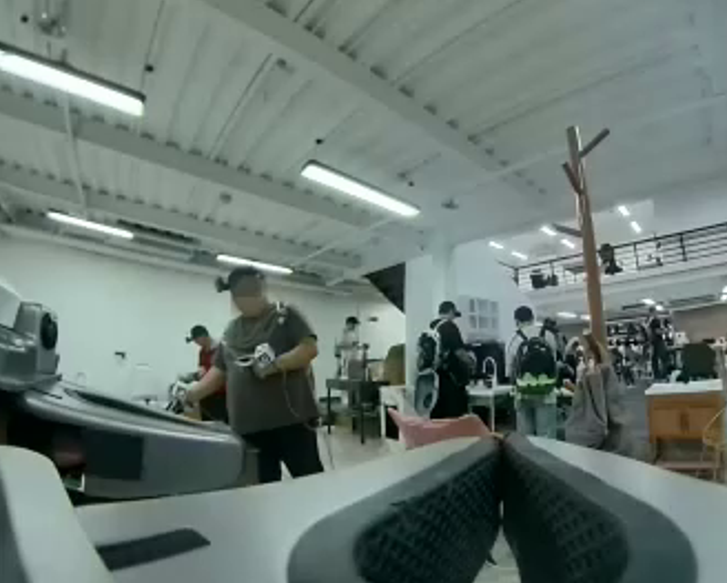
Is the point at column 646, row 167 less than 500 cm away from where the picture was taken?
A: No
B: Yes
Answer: B
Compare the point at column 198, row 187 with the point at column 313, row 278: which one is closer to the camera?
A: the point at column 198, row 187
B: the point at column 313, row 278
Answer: A
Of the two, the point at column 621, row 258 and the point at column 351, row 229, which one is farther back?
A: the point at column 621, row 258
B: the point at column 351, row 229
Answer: B
